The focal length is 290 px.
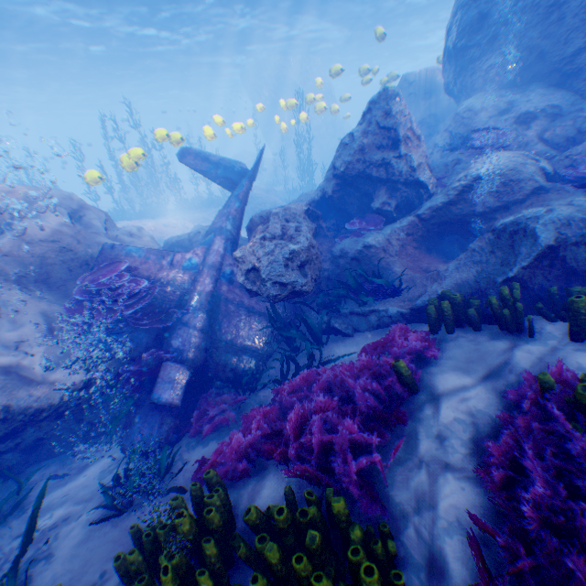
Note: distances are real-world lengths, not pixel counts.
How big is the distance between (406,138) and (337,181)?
215 centimetres

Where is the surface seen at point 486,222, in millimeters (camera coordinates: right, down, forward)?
(4479, -1641, 6777)

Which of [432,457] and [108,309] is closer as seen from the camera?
[432,457]

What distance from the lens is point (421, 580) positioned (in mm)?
2400

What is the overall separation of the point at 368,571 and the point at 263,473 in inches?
82.3

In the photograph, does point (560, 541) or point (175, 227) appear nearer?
point (560, 541)

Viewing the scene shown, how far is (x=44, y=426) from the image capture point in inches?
232

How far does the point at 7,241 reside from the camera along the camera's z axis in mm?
6500

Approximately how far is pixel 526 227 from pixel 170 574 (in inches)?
251

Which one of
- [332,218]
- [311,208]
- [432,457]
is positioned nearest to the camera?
[432,457]

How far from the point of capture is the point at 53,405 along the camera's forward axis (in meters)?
5.55

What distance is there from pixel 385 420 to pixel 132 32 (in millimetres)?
30703

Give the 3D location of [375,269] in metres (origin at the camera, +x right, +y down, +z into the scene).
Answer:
(2.15, -0.60, 7.59)

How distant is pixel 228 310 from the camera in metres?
7.41

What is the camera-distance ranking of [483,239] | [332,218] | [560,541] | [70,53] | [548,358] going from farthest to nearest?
[70,53]
[332,218]
[483,239]
[548,358]
[560,541]

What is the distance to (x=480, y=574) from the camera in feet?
6.94

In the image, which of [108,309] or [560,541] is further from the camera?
[108,309]

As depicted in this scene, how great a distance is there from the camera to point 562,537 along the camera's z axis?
7.20ft

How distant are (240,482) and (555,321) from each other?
5.03 m

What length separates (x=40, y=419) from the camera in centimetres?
562

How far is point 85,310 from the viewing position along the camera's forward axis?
6.06m

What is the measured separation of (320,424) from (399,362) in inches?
55.0

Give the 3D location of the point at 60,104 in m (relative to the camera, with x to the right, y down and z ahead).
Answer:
(-33.35, -27.03, 42.09)
